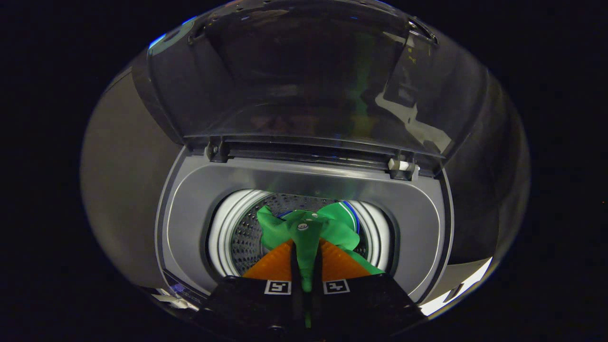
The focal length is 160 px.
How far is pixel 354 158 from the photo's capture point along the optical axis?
0.166 metres

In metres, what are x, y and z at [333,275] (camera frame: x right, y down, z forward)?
(0.016, 0.069, 0.076)

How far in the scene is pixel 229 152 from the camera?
0.173 metres

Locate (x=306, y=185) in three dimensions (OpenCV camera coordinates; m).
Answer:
(-0.001, 0.011, 0.177)

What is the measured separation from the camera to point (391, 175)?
0.158 m

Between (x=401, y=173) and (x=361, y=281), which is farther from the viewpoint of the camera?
(x=401, y=173)

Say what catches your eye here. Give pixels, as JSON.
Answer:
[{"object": "washing machine", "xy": [190, 213]}, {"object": "green garment", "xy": [311, 230]}, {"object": "perforated metal drum", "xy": [244, 232]}, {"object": "transparent lid", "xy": [304, 81]}]

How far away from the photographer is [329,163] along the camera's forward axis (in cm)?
16.5

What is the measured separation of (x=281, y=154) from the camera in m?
0.169

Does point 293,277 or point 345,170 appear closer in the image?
point 293,277

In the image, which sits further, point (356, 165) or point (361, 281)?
point (356, 165)

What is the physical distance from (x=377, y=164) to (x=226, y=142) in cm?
18.4

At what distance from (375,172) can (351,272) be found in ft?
0.399

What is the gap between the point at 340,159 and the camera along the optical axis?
16.6 centimetres

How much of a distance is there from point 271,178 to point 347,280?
0.139 metres

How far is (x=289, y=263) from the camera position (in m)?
0.095

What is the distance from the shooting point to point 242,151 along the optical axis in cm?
17.2

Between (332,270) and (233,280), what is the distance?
0.062 meters
